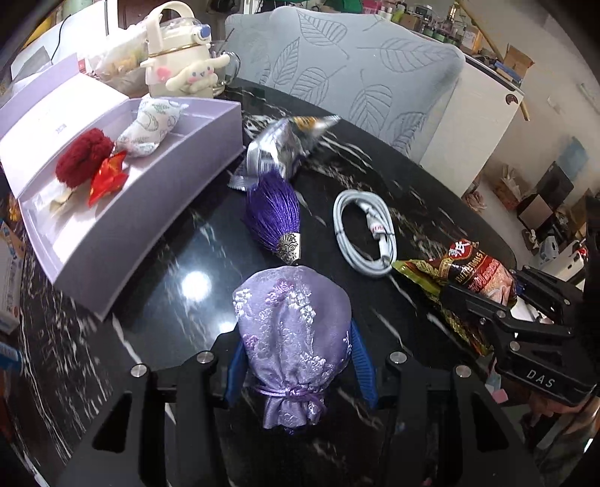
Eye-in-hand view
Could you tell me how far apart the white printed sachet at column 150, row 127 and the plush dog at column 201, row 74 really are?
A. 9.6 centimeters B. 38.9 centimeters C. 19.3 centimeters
A
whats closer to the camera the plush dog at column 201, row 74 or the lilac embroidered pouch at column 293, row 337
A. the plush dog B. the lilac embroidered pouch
B
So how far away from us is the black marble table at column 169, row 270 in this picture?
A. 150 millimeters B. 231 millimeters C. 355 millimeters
A
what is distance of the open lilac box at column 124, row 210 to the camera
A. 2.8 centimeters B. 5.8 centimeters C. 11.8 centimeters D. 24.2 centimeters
C
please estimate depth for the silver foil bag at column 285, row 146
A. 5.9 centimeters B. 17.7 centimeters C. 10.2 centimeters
B
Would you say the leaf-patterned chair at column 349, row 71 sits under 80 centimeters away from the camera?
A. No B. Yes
B
